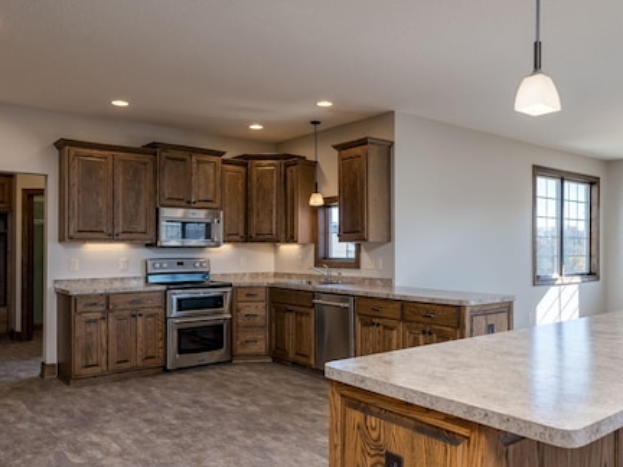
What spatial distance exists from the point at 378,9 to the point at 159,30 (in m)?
1.43

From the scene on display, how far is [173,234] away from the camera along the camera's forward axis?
597 cm

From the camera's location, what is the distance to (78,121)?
5.83 metres

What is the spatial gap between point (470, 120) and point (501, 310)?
2.36 m

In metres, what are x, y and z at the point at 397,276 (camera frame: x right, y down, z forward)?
(0.87, 0.43, 5.28)

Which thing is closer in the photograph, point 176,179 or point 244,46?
point 244,46

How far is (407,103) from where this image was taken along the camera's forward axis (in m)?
5.03

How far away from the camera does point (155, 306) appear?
5484mm

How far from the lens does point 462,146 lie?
19.6 feet

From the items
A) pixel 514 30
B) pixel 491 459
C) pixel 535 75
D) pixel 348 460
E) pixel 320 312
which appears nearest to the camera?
pixel 491 459

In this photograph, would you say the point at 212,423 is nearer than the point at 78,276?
Yes

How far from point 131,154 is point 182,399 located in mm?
2651

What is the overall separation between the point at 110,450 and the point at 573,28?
12.9 feet

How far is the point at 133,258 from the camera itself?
602 centimetres

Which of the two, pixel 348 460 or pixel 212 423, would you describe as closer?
pixel 348 460

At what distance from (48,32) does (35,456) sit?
2.68m

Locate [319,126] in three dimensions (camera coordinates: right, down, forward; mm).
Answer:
(101, -1217, 6067)

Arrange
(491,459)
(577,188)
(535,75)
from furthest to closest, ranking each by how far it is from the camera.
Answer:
(577,188) > (535,75) > (491,459)

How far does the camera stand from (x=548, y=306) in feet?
22.7

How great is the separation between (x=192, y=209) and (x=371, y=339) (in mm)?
2581

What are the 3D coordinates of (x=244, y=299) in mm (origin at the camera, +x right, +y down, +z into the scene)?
(-738, 737, 5970)

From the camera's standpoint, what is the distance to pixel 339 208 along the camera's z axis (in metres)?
5.53

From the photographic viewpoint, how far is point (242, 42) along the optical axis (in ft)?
12.1
